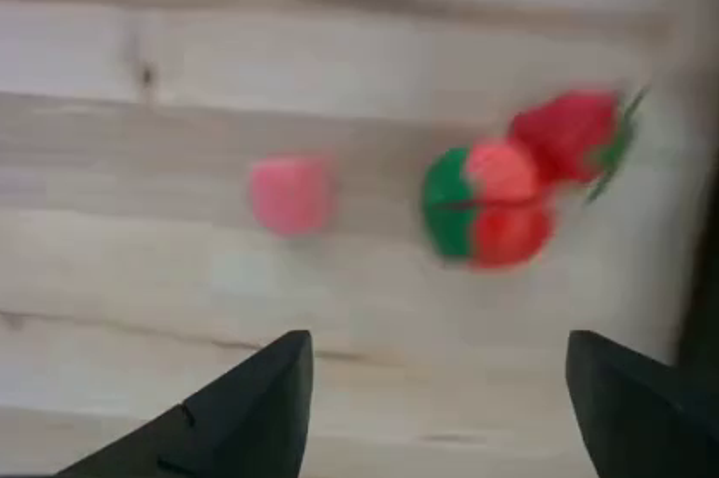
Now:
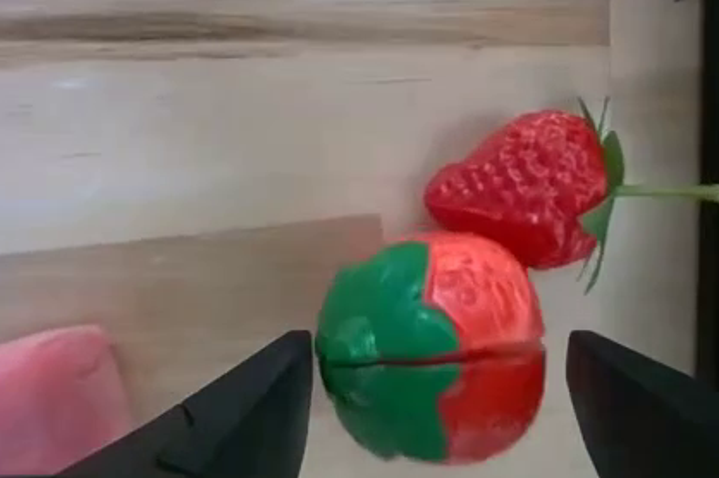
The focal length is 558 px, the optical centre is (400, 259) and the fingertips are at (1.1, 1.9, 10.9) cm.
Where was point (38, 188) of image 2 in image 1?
[313, 82]
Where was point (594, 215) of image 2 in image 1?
[600, 152]
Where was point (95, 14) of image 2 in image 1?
out of view
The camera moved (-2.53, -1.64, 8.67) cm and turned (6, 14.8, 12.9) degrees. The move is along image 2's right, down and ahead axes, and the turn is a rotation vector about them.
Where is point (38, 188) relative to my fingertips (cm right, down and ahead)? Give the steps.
In image 1: (313, 82)
Lens distortion: small
Without the rotation = (313, 82) rotated by (-6, -14.8, -12.9) degrees = (127, 174)
Parallax in x = 127 − 38 = 89 px
Pixels from centre = 127 − 400 = -273 px
Depth = (focal length × move right − pixels from centre × move ahead) ÷ parallax = (558 × (-2.53) − (-273) × 8.67) ÷ 89 = (-1411.74 − (-2366.91)) ÷ 89 = 955.17 ÷ 89 = 10.7 cm
Right of the camera = (x − centre x) × depth ÷ focal length = (38 − 400) × 10.7 ÷ 558 = -6.9 cm
Down from the camera = (y − centre y) × depth ÷ focal length = (188 − 259) × 10.7 ÷ 558 = -1.4 cm
Offset = (right, down, depth) − fingertips = (-6.9, -1.4, 10.7) − (1.1, 1.9, 10.9) = (-8.0, -3.3, -0.2) cm
Between the fingers? no
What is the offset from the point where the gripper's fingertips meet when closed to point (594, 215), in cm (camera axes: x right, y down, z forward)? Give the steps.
In image 1: (600, 152)
Lens distortion: small
Without the rotation = (600, 152) rotated by (-6, -14.8, -12.9) degrees = (427, 192)
Parallax in x = 427 − 594 = -167 px
Pixels from centre = 427 − 400 = 27 px
Depth = (focal length × move right − pixels from centre × move ahead) ÷ parallax = (558 × (-2.53) − 27 × 8.67) ÷ (-167) = (-1411.74 − 234.09) ÷ (-167) = -1645.83 ÷ (-167) = 9.9 cm
Right of the camera = (x − centre x) × depth ÷ focal length = (594 − 400) × 9.9 ÷ 558 = 3.4 cm
Down from the camera = (y − centre y) × depth ÷ focal length = (215 − 259) × 9.9 ÷ 558 = -0.8 cm
Offset = (right, down, depth) − fingertips = (3.4, -0.8, 9.9) − (1.1, 1.9, 10.9) = (2.3, -2.7, -1.0) cm
Between the fingers? no
